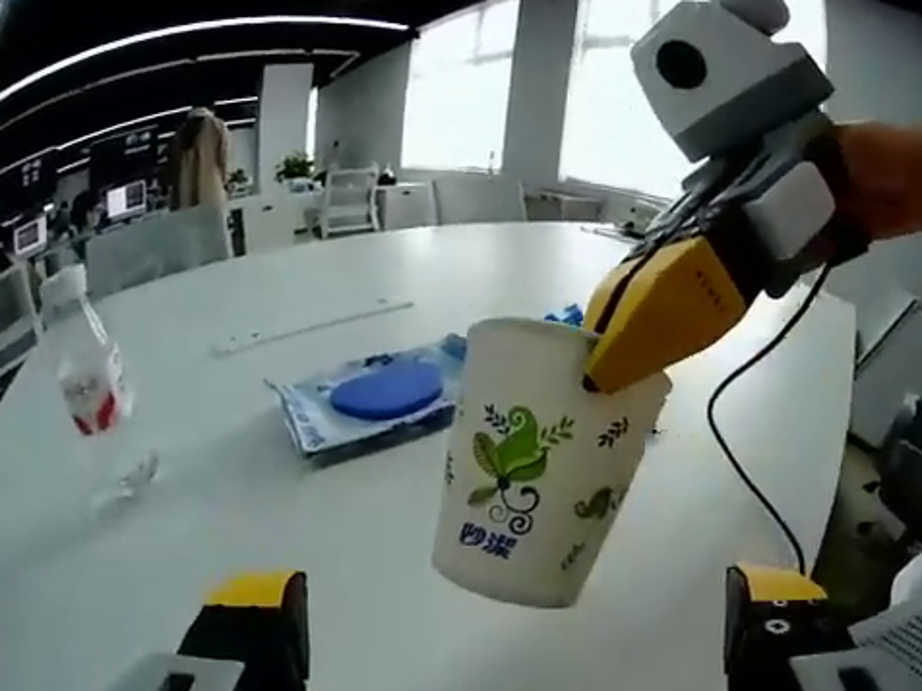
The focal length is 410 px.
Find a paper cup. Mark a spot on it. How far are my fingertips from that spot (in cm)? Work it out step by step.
Where the fingertips would meet: at (509, 551), depth ≈ 12.4 cm
Paper cup: at (547, 451), depth ≈ 11.1 cm
Ahead = object depth - fingertip depth = 11.1 - 12.4 = -1.3 cm
Right of the fingertips ≈ 1.1 cm
Down from the fingertips ≈ -3.4 cm
Straight-line distance = sqrt(ahead^2 + right^2 + down^2) = sqrt((-1.3)^2 + 1.1^2 + (-3.4)^2) = 3.8 cm
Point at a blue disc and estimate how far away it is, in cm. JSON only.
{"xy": [386, 393], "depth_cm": 34.1}
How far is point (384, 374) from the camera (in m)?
0.372
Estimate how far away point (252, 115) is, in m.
3.777
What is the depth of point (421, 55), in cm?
330.7
